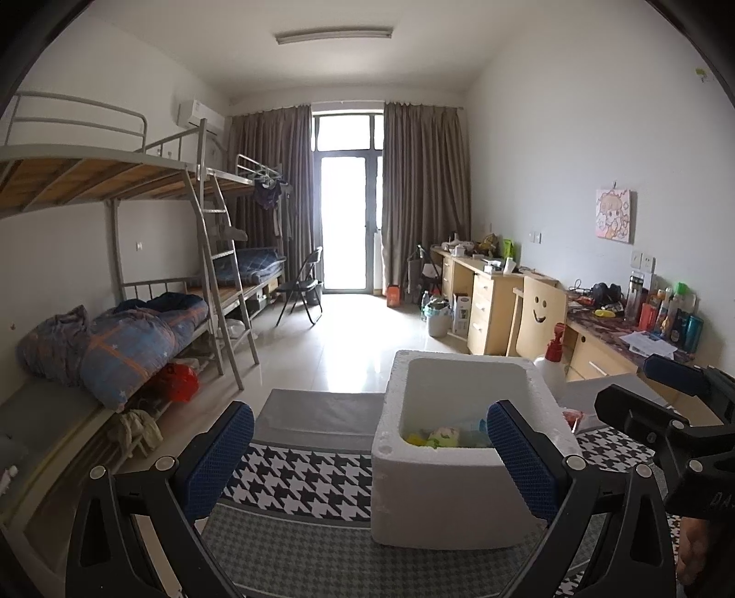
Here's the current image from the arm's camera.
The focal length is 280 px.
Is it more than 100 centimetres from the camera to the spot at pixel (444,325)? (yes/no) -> Yes.
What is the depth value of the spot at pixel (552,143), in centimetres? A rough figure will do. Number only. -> 147
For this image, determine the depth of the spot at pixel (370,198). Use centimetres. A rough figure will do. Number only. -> 354
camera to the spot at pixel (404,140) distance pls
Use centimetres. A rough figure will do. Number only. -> 311
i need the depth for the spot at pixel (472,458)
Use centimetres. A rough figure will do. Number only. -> 17
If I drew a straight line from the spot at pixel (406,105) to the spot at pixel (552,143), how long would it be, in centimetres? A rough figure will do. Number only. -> 230
